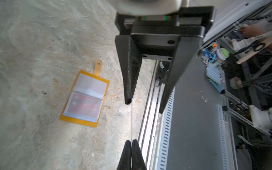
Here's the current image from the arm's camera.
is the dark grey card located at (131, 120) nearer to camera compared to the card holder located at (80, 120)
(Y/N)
N

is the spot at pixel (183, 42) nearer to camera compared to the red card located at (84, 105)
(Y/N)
Y

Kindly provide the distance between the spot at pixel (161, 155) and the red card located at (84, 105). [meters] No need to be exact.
Approximately 0.32m

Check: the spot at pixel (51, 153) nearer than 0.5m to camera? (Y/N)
Y

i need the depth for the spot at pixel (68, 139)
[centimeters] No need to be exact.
Approximately 27cm

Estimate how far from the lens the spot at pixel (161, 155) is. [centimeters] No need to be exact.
Approximately 35cm

